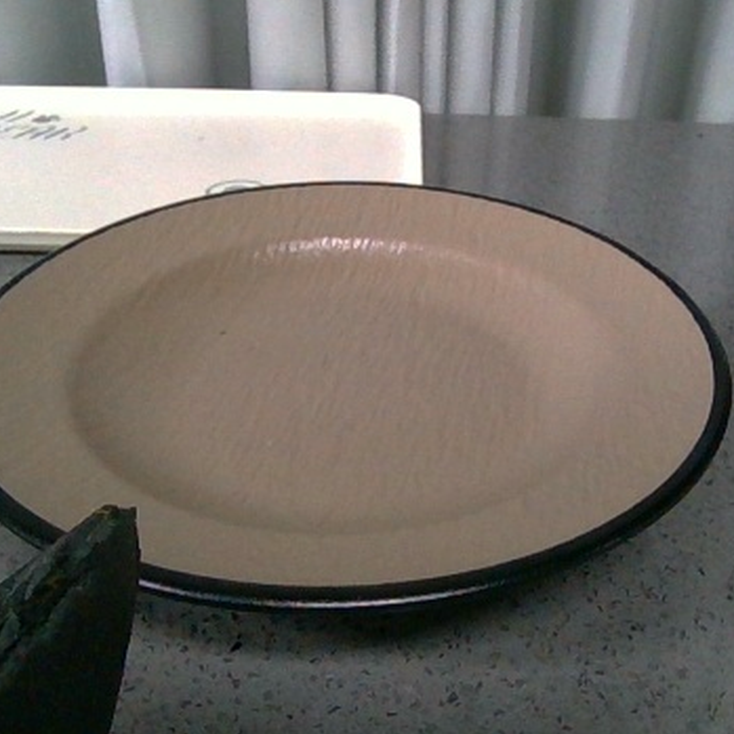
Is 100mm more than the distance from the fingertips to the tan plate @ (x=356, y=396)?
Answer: no
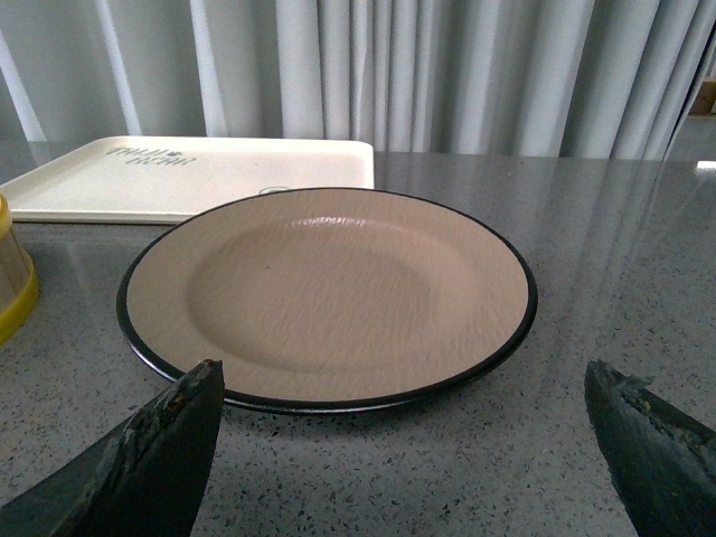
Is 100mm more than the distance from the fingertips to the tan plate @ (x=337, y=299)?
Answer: no
